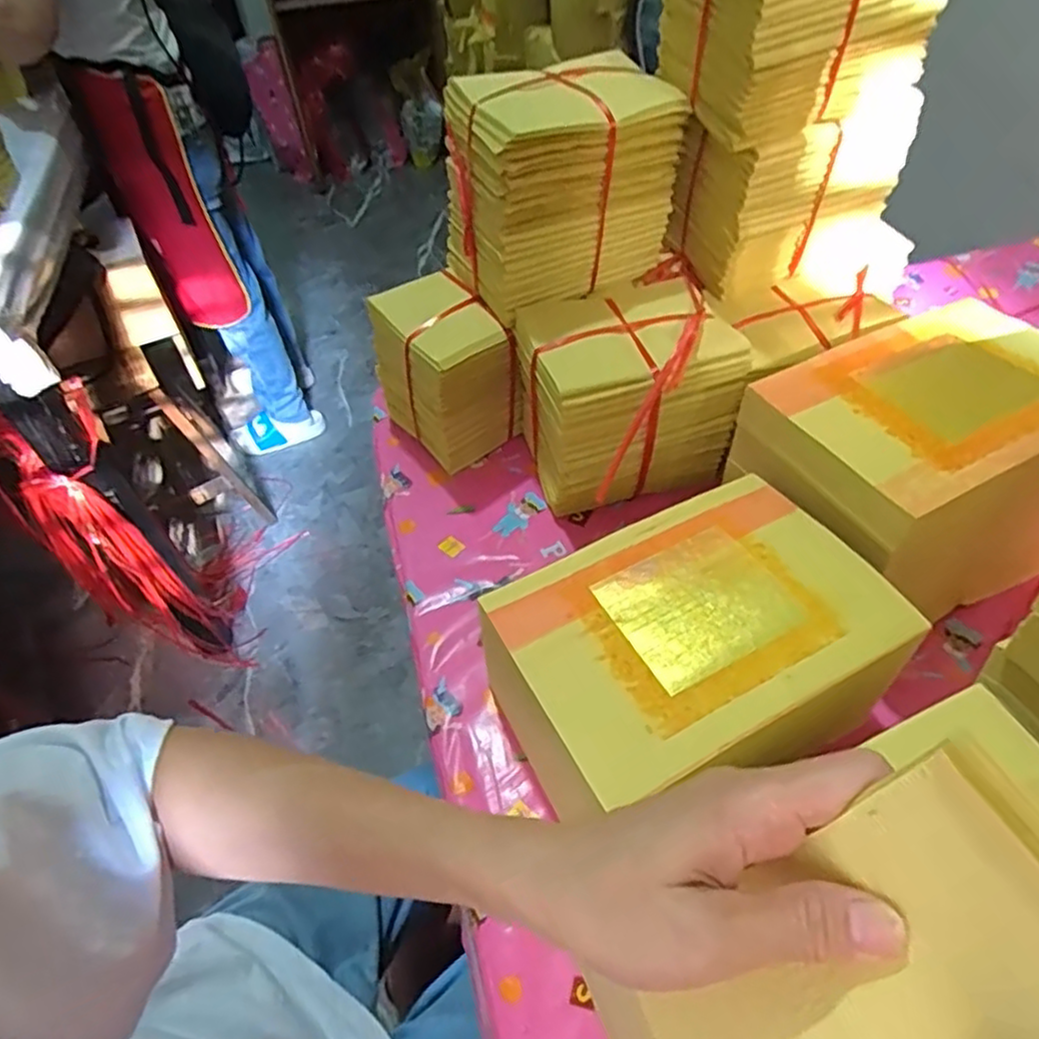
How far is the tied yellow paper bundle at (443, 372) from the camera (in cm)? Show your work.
Edges: (415, 279), (481, 459)
Real size: about 18.6 cm
Size in the image = sqrt((481 - 415)^2 + (459 - 279)^2) = 192 px
Focal length: about 680 px
Distance = focal length * real size / size in the image = 680 * 18.6 / 192 = 65.9 cm
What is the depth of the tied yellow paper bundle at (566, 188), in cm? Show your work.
Edges: (510, 72), (510, 328)
Real size: about 22.1 cm
Size in the image = 328 - 72 = 256 px
Distance = focal length * real size / size in the image = 680 * 22.1 / 256 = 58.7 cm
